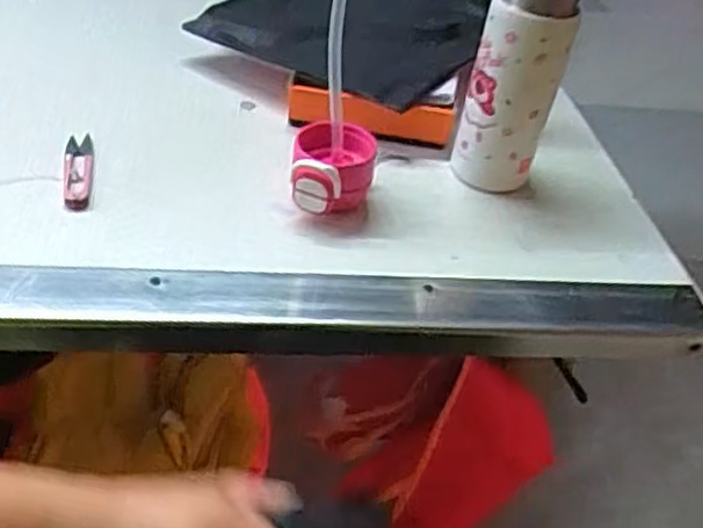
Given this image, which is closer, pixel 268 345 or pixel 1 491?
pixel 1 491

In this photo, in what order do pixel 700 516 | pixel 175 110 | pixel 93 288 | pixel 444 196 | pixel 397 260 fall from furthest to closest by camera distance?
pixel 700 516 → pixel 175 110 → pixel 444 196 → pixel 397 260 → pixel 93 288

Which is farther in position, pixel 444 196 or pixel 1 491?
pixel 444 196

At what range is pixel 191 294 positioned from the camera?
0.54 meters

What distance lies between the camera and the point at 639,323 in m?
0.59

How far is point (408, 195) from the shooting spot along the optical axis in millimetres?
667

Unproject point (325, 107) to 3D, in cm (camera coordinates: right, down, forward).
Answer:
(-2.4, -14.2, 69.7)

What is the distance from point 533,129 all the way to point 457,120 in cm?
7.1

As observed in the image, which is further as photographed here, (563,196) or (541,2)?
(563,196)

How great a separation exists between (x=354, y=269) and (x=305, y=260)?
1.46 inches

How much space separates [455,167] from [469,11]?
238 millimetres

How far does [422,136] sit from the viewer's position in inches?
28.12

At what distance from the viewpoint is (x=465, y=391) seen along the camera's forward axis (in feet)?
2.36

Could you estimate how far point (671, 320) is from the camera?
60.3 centimetres

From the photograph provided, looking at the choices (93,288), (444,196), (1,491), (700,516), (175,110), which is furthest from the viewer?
(700,516)

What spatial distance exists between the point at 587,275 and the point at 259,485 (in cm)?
35.3

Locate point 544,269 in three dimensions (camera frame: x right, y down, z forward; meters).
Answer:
(0.152, 0.004, 0.621)

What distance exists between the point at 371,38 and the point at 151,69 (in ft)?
0.76

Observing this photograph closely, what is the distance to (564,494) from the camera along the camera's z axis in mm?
1453

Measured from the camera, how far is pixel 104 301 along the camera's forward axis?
1.730ft

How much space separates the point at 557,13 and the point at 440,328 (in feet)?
0.86

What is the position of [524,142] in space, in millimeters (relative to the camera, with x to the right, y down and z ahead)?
(144, -102, 651)

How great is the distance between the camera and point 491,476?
2.630 ft
